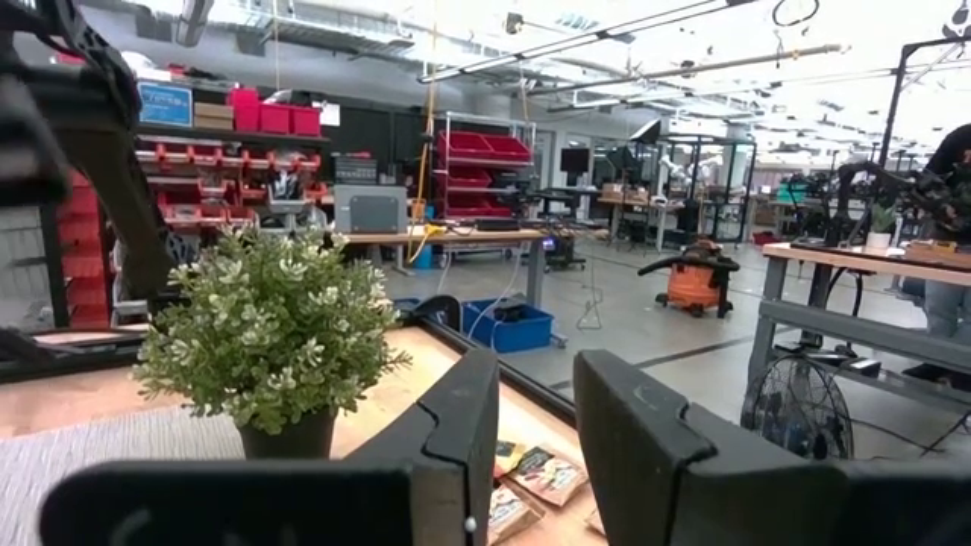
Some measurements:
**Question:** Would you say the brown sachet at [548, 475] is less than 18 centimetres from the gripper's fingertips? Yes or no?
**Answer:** no

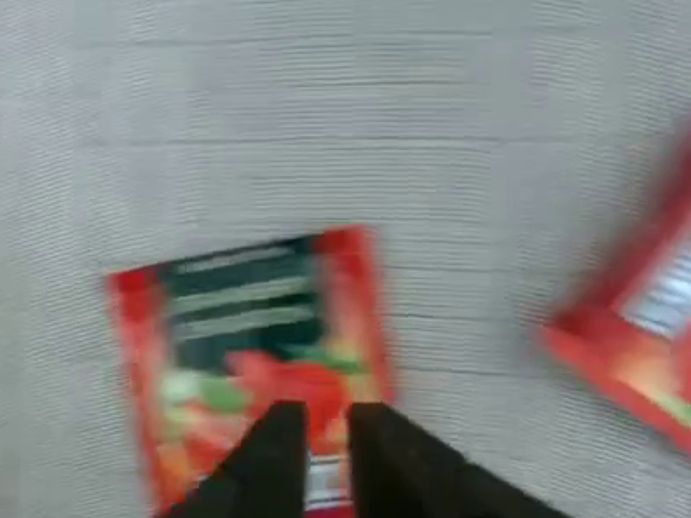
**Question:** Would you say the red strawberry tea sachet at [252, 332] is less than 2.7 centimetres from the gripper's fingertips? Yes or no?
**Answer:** no

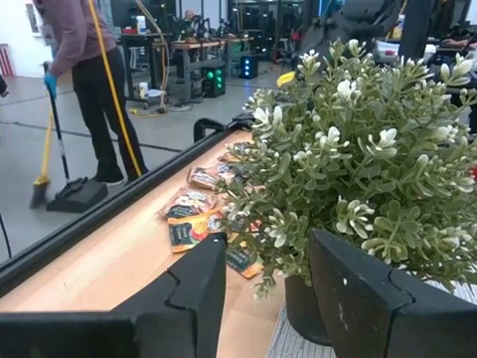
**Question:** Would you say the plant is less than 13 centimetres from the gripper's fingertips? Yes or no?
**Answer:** yes

